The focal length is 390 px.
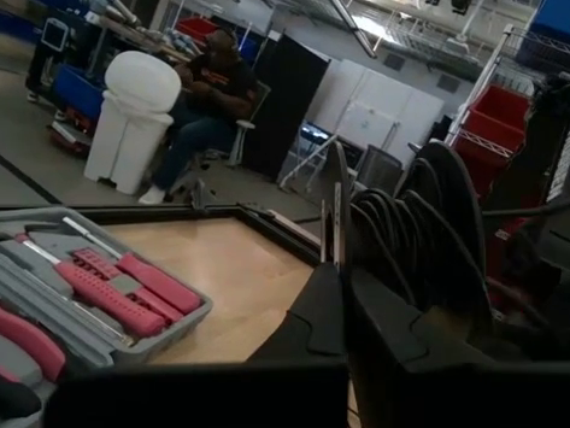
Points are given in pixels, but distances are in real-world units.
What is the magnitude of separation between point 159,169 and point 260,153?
61.36 inches

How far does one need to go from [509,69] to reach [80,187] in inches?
107.16

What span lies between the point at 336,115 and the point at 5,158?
3.378 m

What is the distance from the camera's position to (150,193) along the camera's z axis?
275.0 cm

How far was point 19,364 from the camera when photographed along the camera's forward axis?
0.245 metres

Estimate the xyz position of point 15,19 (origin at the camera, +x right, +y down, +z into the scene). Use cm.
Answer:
(-291.6, -210.1, 440.7)

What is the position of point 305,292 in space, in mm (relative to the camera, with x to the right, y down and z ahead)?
(5, 18, 87)

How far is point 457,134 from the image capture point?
1.769 m

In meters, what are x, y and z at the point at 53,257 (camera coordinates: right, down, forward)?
(-0.201, 0.038, 0.351)

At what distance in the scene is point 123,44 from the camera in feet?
11.127

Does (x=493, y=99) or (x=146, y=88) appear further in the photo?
(x=146, y=88)

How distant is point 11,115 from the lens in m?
3.223

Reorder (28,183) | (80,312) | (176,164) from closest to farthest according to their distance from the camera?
1. (80,312)
2. (28,183)
3. (176,164)

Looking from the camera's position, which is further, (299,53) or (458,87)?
(458,87)

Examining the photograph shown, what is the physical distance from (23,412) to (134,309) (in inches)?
4.41

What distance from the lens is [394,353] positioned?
6.2cm

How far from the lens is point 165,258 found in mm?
481

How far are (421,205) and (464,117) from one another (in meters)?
1.866

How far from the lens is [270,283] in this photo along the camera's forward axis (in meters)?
0.542

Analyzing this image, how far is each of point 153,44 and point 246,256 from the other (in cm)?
324.4

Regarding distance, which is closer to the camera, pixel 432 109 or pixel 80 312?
pixel 80 312

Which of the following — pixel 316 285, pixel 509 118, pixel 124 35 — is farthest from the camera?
pixel 124 35

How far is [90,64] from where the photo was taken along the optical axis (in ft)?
11.182
